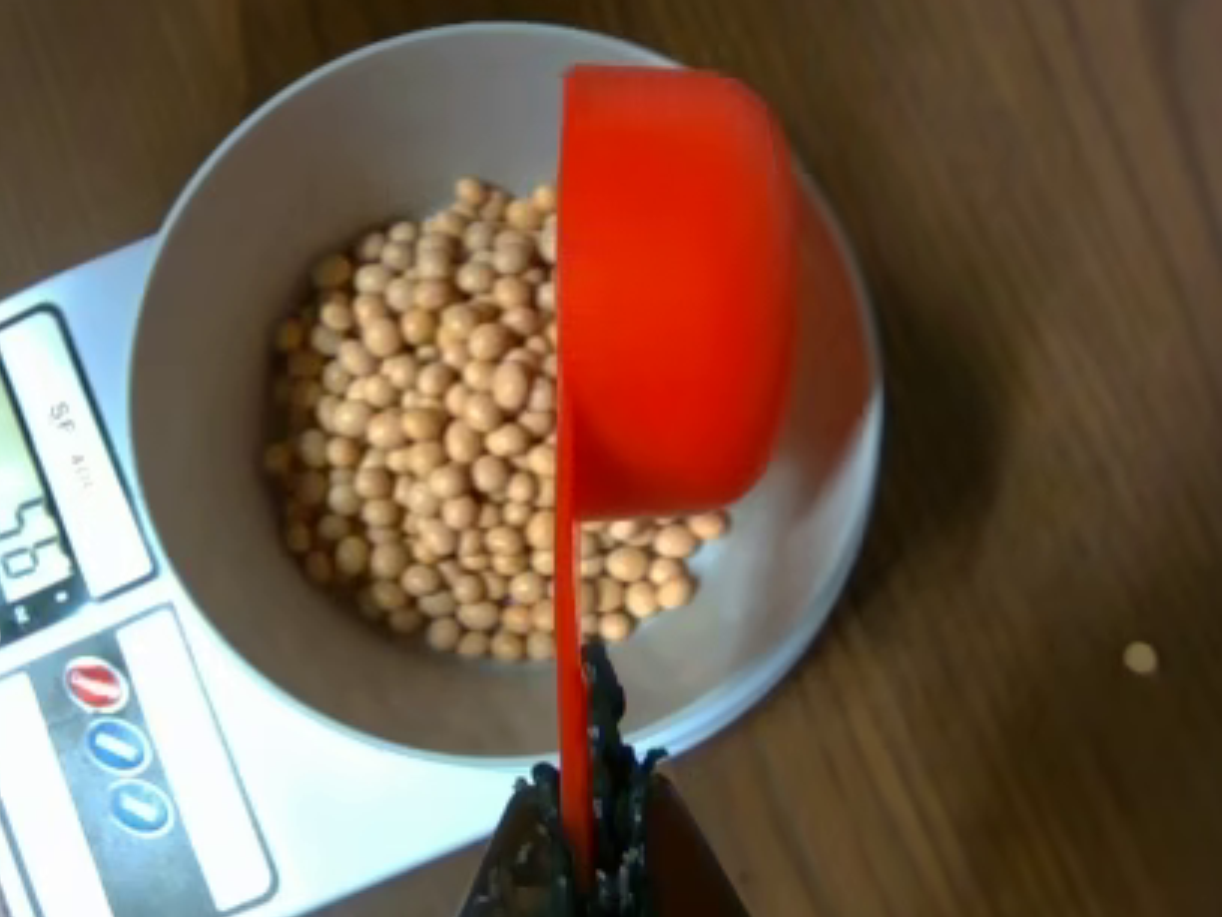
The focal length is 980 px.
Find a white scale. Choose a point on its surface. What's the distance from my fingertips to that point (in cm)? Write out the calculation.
Where the fingertips would meet: at (563, 873), depth ≈ 9.5 cm
White scale: at (193, 810), depth ≈ 20.9 cm
Forward = object depth - fingertip depth = 20.9 - 9.5 = 11.4 cm
Right of the fingertips ≈ -8.0 cm
Down from the fingertips ≈ 2.9 cm
Straight-line distance = √(forward² + right² + down²) = √(11.4² + (-8.0)² + 2.9²) = 14.2 cm
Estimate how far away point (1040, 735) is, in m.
0.23
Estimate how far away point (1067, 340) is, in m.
0.24
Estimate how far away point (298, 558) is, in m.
0.18
